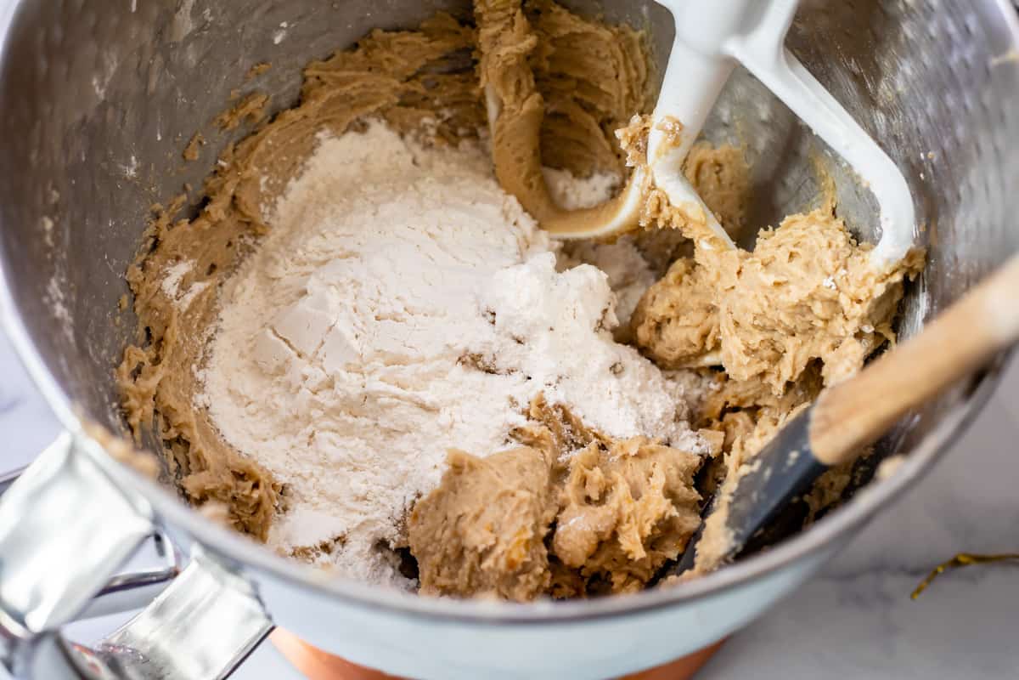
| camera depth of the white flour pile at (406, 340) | 34.4 centimetres. |
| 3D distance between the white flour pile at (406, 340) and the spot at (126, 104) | 8.8 centimetres. |
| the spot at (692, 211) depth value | 34.3 centimetres. |
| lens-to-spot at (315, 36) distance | 35.2 centimetres. |
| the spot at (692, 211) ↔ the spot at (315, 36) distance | 10.7 centimetres. |
